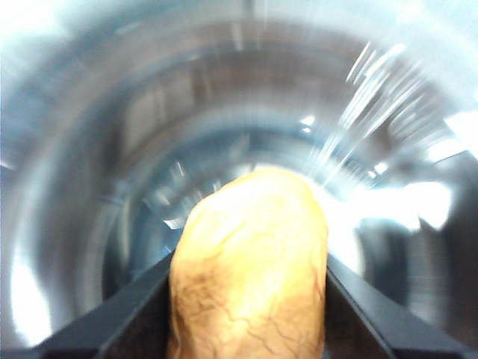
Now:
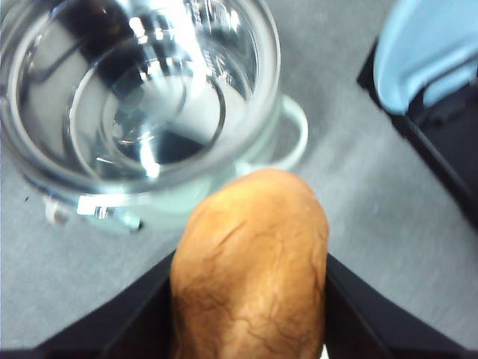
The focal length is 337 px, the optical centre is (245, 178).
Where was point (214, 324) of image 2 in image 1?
moved
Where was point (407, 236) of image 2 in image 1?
out of view
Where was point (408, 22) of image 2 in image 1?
out of view
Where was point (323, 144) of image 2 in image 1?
out of view
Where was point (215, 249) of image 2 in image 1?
moved
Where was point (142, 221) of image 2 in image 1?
out of view
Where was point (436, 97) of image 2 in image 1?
out of view
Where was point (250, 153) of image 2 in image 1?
out of view
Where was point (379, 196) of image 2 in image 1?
out of view
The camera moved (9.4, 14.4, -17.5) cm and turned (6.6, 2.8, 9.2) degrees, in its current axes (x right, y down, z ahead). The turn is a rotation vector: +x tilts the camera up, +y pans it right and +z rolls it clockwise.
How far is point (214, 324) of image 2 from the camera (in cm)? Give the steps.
Match in image 1: it moved, so can't triangulate
Depth ≈ 8.8 cm
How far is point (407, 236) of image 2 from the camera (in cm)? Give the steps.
Match in image 1: out of view, so can't triangulate
Depth ≈ 35.5 cm
